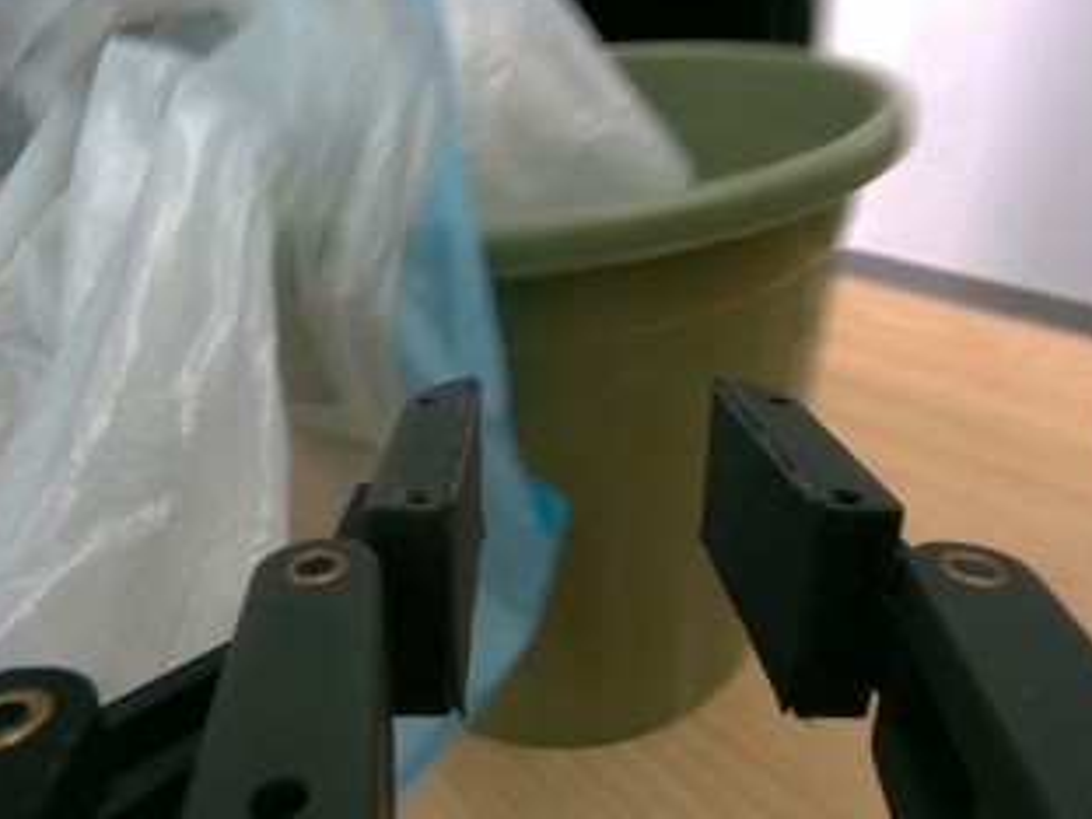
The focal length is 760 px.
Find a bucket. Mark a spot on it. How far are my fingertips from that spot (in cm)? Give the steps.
Where the fingertips would meet: pixel (589, 456), depth: about 11.2 cm
Bucket: pixel (666, 330), depth: about 17.0 cm
Ahead = object depth - fingertip depth = 17.0 - 11.2 = 5.8 cm
Right of the fingertips: about 2.2 cm
Down from the fingertips: about -2.4 cm
Distance = sqrt(ahead^2 + right^2 + down^2) = sqrt(5.8^2 + 2.2^2 + (-2.4)^2) = 6.7 cm
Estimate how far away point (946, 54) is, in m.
1.58
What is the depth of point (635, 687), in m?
0.25
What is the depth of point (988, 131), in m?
1.58
